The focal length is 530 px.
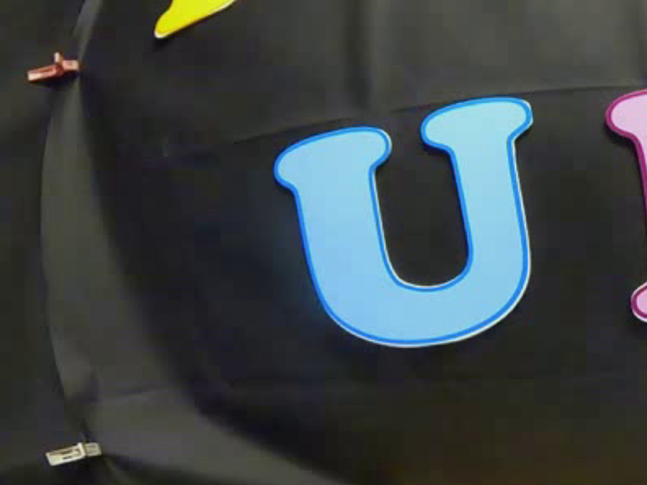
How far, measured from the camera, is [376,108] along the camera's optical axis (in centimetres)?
67.6

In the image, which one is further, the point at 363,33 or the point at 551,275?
the point at 363,33

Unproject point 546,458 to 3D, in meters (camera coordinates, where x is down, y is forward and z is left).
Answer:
(0.347, 0.627, -0.290)

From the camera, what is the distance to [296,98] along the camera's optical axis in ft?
2.412

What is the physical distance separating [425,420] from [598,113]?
0.527 metres

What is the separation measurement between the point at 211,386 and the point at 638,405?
662 millimetres

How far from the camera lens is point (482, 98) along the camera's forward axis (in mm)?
612

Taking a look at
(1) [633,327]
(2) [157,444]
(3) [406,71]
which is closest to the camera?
(1) [633,327]

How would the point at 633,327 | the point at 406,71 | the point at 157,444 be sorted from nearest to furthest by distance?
the point at 633,327, the point at 406,71, the point at 157,444

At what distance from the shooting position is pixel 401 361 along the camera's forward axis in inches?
27.18

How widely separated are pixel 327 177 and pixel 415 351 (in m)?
0.289

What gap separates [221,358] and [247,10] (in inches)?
24.32

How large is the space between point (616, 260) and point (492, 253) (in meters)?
0.152

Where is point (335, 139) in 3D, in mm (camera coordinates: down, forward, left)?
(-153, 701, -9)

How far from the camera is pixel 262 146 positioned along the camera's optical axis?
29.89 inches

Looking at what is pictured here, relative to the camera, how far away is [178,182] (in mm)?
832

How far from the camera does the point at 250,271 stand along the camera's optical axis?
78.2 centimetres

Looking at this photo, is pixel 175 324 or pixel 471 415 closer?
pixel 471 415

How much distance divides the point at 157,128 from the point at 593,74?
683 millimetres

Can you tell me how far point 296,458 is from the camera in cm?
80.3

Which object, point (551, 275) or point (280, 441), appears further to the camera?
point (280, 441)

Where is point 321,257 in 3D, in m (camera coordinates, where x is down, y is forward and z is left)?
(0.022, 0.721, 0.004)

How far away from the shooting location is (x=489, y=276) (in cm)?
61.4
